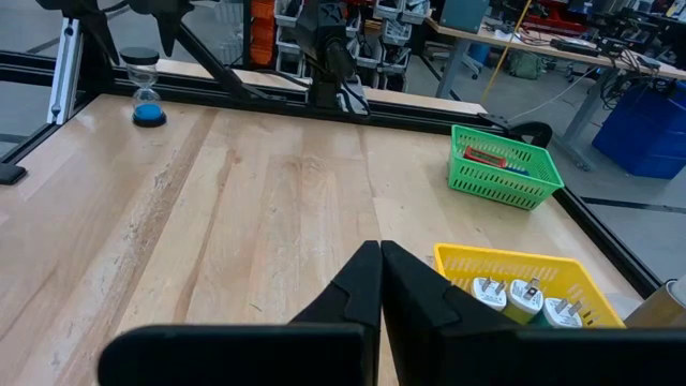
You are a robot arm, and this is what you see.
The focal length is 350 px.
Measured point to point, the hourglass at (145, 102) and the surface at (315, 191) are 1 ft apart.
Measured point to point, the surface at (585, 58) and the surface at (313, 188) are 8 ft apart.
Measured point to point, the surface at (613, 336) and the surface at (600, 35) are 11 ft apart.
